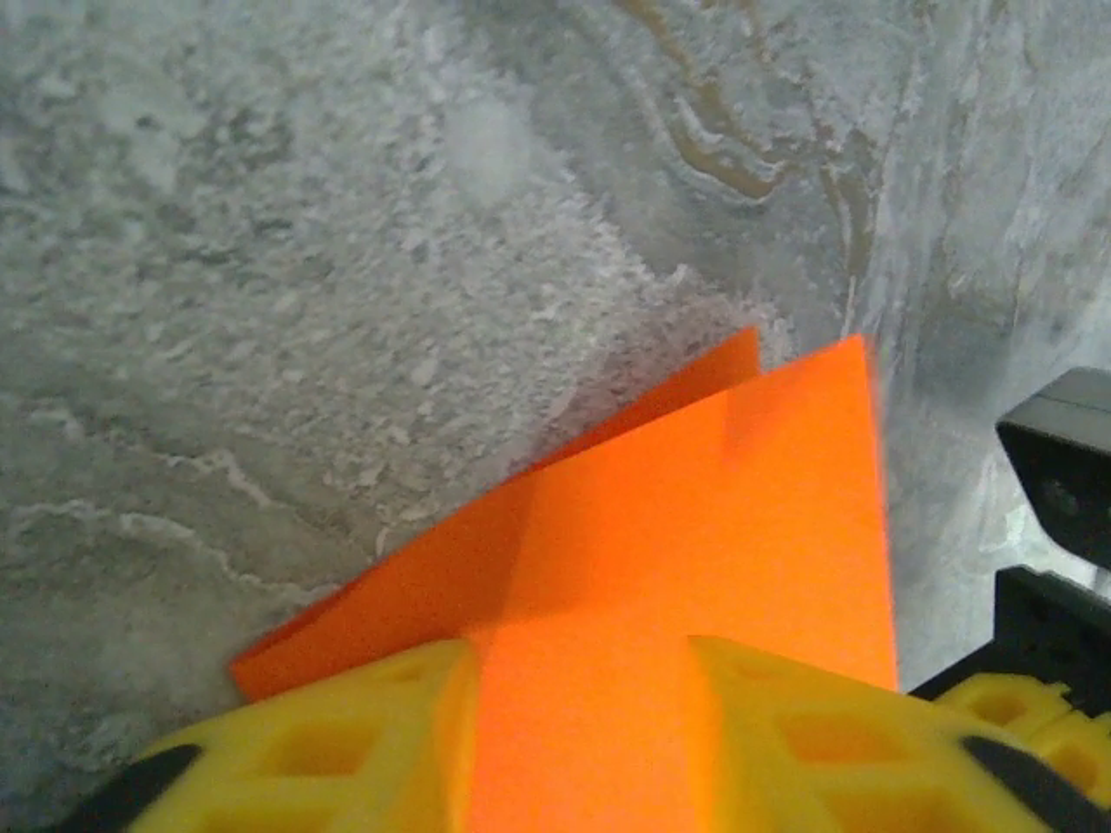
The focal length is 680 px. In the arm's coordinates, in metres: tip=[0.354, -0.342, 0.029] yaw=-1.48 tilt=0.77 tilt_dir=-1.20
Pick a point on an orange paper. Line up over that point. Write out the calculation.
Orange paper: at (719, 511)
Where the gripper would land: (538, 650)
Error right in the image ≈ 0.039 m
Error up in the image ≈ 0.011 m
Image right, in the arm's axes = (cos(yaw), sin(yaw)) = (cos(-1.48), sin(-1.48)) = (0.091, -0.996)
Image up, in the arm's axes = (-sin(yaw), cos(yaw)) = (0.996, 0.091)
Move = error right × image right + error up × image up = 0.039 × (0.091, -0.996) + 0.011 × (0.996, 0.091) = (0.015, -0.038) m
New position = tip + move = (0.354, -0.342) + (0.015, -0.038) = (0.369, -0.380) m
Distance to move = √(0.015² + (-0.038)²) = 0.041 m
Lined up before moving (within 0.02 m)? 0.041 ≥ 0.02, so no
